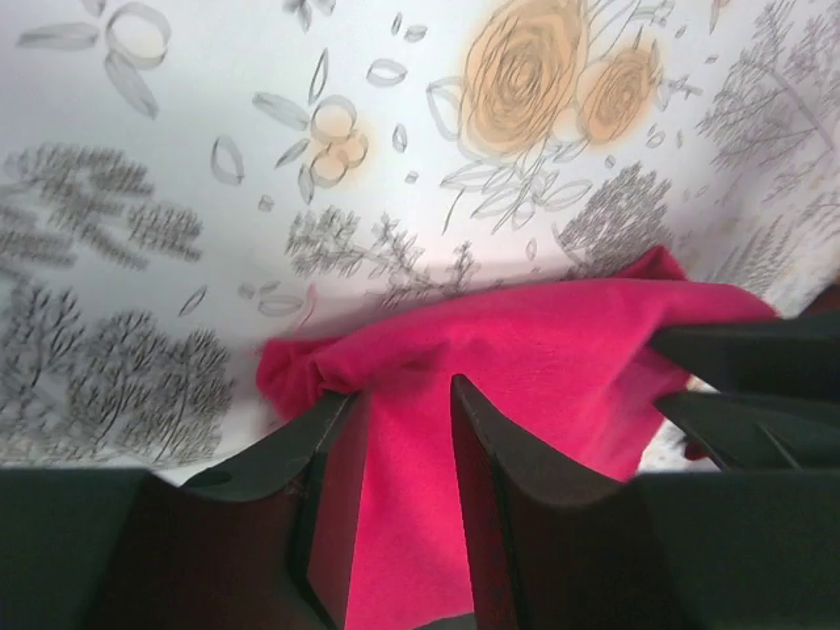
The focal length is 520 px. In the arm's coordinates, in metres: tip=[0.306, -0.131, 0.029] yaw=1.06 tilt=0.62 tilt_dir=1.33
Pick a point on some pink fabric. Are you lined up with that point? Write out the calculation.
Pink fabric: pixel (555, 353)
Going straight down, the gripper lands at: (404, 381)
Gap right in the image ≈ 0.054 m
Gap up in the image ≈ -0.011 m, after correcting for the viewing angle (in raw pixels, the point is above the landing spot)
Image right, in the arm's axes = (cos(yaw), sin(yaw)) = (cos(1.06), sin(1.06)) = (0.489, 0.872)
Image up, in the arm's axes = (-sin(yaw), cos(yaw)) = (-0.872, 0.489)
Move = gap right × image right + gap up × image up = 0.054 × (0.489, 0.872) + (-0.011) × (-0.872, 0.489) = (0.036, 0.042) m
Goal = tip + move = (0.306, -0.131) + (0.036, 0.042) = (0.342, -0.089) m
Distance to move = √(0.036² + 0.042²) = 0.055 m
Lined up (within 0.02 m)? 0.055 ≥ 0.02, so no
